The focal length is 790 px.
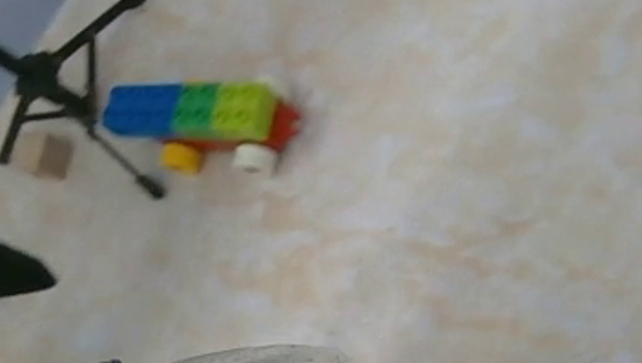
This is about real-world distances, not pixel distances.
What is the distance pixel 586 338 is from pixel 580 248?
0.047 metres

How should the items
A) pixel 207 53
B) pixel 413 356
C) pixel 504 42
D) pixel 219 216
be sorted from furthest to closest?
1. pixel 207 53
2. pixel 219 216
3. pixel 504 42
4. pixel 413 356

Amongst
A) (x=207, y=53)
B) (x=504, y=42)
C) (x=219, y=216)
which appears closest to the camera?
(x=504, y=42)

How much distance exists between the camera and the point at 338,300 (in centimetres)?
47.1

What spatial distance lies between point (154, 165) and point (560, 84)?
28.7 centimetres

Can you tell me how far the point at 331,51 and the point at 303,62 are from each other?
20 mm

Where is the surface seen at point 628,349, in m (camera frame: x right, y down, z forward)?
(0.149, 0.082, 0.389)

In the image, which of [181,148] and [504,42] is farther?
[181,148]

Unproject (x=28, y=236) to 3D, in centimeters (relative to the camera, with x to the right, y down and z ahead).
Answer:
(-23.7, 4.4, 62.0)

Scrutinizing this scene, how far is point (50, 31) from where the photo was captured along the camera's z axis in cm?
69.9

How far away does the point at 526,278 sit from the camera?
1.395 ft

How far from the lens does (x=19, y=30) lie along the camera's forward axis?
2.459 feet

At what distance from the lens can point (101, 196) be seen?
23.48 inches

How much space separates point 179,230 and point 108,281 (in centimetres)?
6.9

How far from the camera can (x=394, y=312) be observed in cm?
45.1

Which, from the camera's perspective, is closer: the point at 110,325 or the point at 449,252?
the point at 449,252

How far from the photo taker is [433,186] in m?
0.470

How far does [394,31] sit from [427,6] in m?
0.025

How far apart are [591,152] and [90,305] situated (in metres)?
0.353

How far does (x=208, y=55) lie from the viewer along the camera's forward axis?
594 mm

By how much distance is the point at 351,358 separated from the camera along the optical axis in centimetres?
45.3

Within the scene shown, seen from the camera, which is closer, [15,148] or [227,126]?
[227,126]

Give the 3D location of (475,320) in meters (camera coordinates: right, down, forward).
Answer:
(0.083, 0.075, 0.429)
